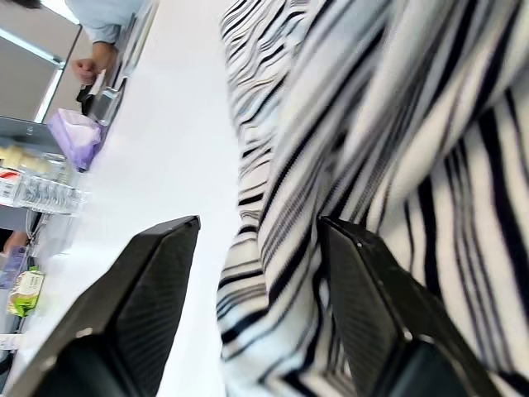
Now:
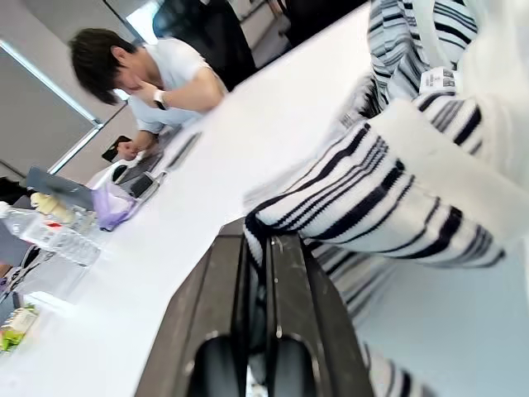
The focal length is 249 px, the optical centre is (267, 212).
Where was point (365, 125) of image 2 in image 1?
moved
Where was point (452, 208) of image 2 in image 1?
moved
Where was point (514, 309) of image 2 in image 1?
out of view
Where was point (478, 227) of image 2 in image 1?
out of view
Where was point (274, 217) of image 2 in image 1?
moved
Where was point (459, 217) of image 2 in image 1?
moved
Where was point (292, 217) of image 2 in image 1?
moved
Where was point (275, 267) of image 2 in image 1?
on the gripper
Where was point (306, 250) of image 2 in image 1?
on the gripper
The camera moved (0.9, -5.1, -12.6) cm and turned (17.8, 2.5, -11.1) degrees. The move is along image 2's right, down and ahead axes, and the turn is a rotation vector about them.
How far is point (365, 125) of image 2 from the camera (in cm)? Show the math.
Match in image 1: it moved, so can't triangulate
Estimated depth ~ 8.5 cm
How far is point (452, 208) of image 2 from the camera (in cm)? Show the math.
Match in image 1: it moved, so can't triangulate
Estimated depth ~ 7.3 cm
